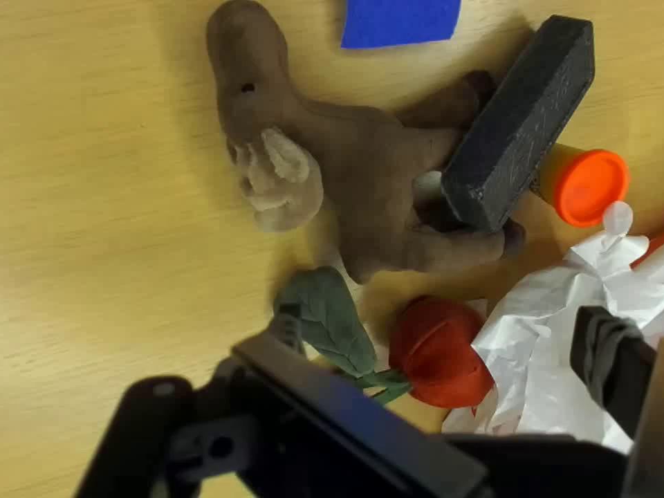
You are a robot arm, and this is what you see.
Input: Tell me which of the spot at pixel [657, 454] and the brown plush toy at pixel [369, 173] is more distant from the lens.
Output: the brown plush toy at pixel [369, 173]
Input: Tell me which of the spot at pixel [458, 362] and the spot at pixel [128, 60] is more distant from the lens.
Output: the spot at pixel [458, 362]
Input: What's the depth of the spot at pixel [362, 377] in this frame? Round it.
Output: ~37 centimetres
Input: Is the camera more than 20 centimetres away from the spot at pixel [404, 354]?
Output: yes
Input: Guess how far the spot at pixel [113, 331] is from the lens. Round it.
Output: ~34 centimetres
